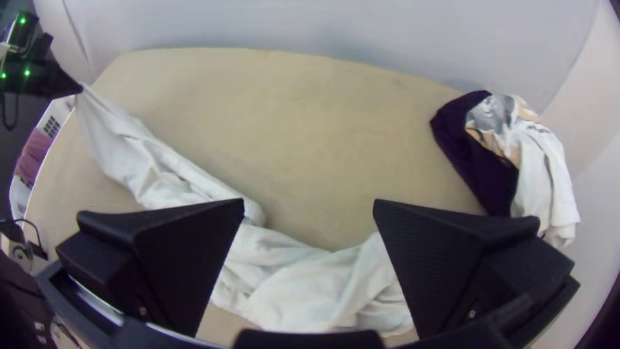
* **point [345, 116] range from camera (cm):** 36
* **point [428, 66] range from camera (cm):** 46
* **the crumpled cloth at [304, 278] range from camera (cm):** 18
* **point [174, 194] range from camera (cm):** 24
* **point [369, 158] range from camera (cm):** 32
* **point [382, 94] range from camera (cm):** 40
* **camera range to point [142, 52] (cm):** 51
